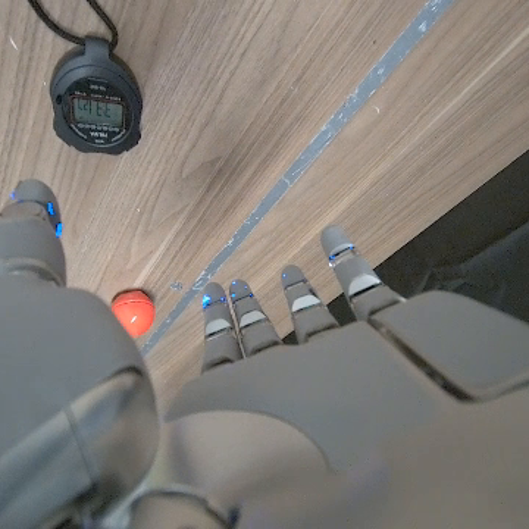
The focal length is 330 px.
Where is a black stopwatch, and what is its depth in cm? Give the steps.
Location: (93, 87)
Edges: (50, 95), (140, 95)
Size in pixels = 140 - 50 = 90 px
Real size ≈ 5.7 cm
Depth = focal length · real size / size in pixels = 330 · 5.7 / 90 = 20.9 cm
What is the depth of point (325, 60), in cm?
25.7
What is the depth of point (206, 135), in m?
0.28
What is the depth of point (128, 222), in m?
0.33
